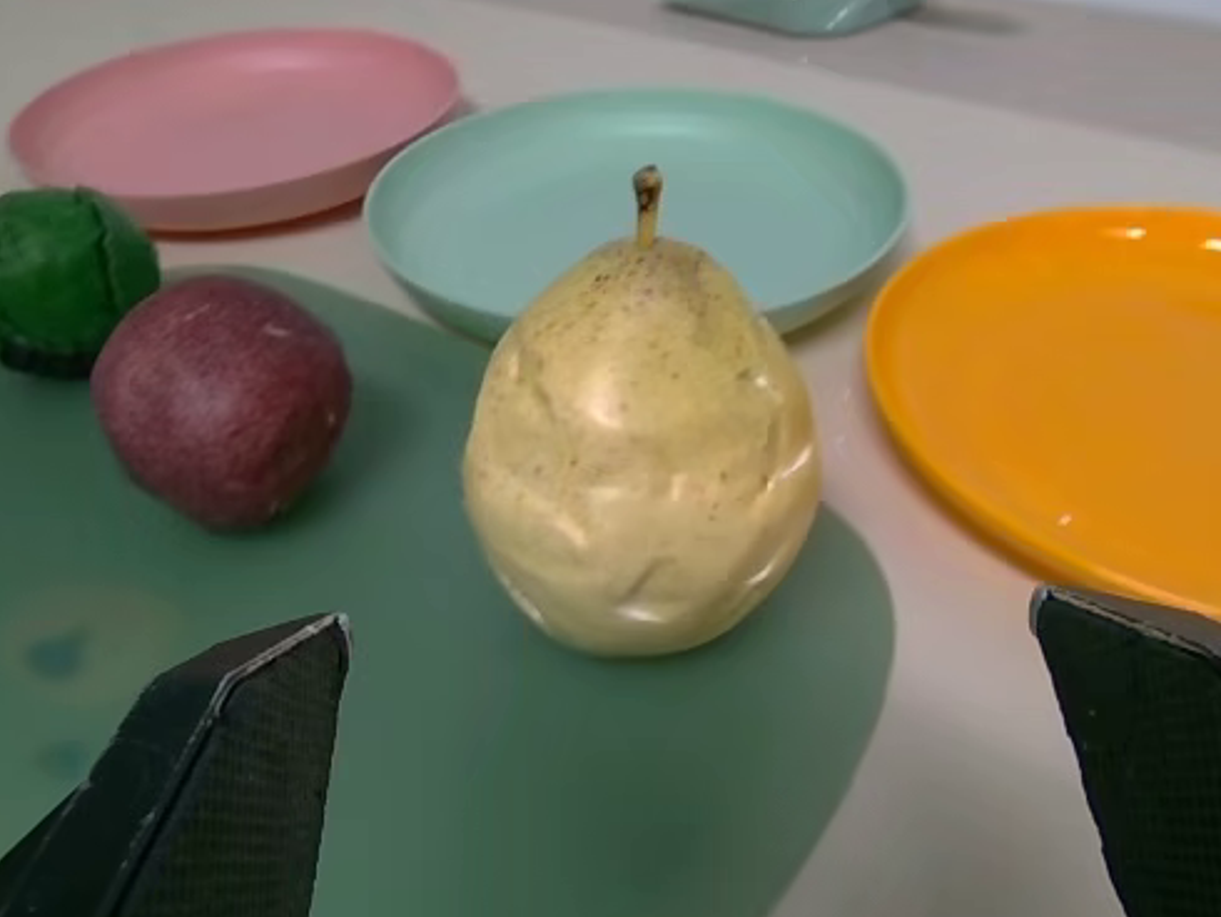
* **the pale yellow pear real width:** 0.070 metres
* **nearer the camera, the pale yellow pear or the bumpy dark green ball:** The pale yellow pear
